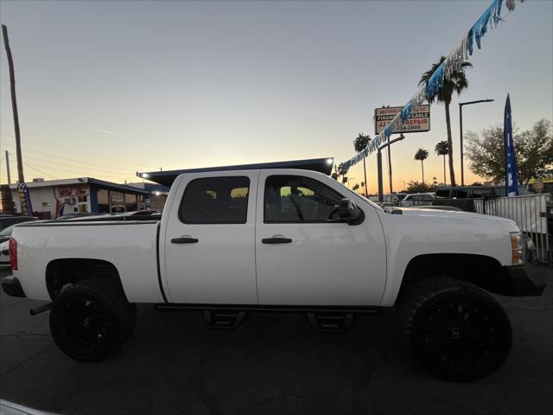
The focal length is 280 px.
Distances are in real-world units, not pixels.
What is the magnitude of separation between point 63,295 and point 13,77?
899 inches

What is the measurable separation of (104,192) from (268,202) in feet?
96.4

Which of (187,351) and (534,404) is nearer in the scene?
(534,404)

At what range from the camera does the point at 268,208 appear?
2.84 metres

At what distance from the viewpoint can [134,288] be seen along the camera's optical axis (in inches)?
113

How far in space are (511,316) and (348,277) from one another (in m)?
2.86

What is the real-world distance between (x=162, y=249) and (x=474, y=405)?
116 inches

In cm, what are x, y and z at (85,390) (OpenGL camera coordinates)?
(-168, -161, -251)

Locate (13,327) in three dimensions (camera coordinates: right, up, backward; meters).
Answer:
(-3.70, -1.68, -3.99)

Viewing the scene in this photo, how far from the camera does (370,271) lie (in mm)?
2613

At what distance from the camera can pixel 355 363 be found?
279cm

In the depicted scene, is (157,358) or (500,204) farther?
(500,204)

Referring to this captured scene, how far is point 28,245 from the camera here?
303 centimetres

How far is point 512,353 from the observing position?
2916 millimetres

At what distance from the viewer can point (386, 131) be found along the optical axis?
8.80 metres

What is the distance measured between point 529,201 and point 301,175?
659 cm

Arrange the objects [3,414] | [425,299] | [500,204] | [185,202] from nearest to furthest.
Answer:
1. [3,414]
2. [425,299]
3. [185,202]
4. [500,204]

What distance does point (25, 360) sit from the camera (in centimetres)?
304

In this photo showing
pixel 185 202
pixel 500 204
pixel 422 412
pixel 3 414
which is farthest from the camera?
pixel 500 204

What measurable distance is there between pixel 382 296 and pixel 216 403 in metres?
1.69

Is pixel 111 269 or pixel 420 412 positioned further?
pixel 111 269

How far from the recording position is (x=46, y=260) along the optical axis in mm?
3002

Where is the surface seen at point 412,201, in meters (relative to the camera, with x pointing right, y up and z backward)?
(7.11, 0.29, -14.84)
